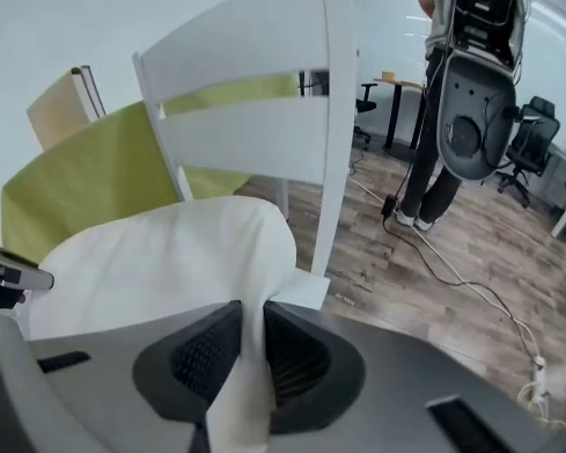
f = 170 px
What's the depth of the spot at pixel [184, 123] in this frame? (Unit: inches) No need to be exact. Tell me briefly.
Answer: The spot at pixel [184, 123] has a depth from the camera of 9 inches.
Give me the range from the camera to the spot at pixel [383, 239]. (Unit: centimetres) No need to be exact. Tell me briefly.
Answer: From the lens, the spot at pixel [383, 239] is about 97 centimetres away.
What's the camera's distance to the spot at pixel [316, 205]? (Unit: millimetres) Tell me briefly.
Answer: Looking through the camera, the spot at pixel [316, 205] is about 1199 millimetres away.
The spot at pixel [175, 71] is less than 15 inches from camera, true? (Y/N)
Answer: Y
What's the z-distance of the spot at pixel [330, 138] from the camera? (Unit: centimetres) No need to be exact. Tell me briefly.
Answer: Along the camera's viewing axis, the spot at pixel [330, 138] is 18 centimetres out.
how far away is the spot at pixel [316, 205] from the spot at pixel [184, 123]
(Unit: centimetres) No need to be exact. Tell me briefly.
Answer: The distance from the spot at pixel [184, 123] to the spot at pixel [316, 205] is 104 centimetres.
